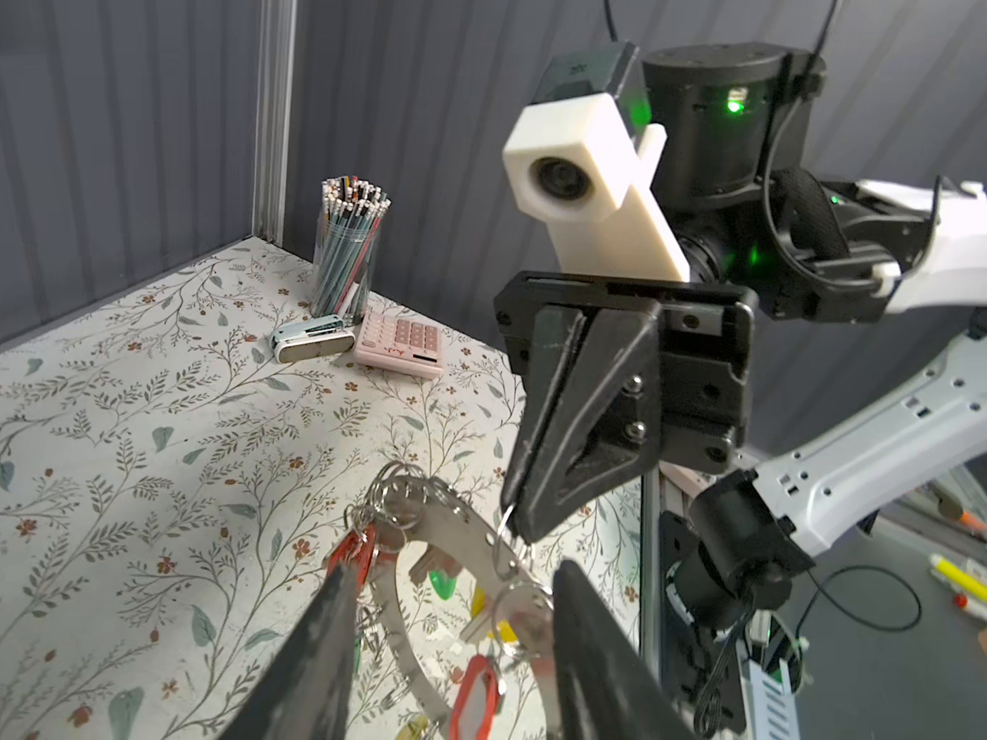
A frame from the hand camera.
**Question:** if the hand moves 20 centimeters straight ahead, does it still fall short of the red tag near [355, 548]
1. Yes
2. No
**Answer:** 2

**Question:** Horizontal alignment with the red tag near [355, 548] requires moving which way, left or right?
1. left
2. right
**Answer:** 1

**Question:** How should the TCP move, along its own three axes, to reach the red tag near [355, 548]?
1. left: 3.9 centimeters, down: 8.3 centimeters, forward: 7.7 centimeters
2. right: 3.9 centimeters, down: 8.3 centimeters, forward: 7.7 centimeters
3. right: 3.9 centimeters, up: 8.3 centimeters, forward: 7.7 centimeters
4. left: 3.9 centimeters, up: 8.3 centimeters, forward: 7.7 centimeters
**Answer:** 1

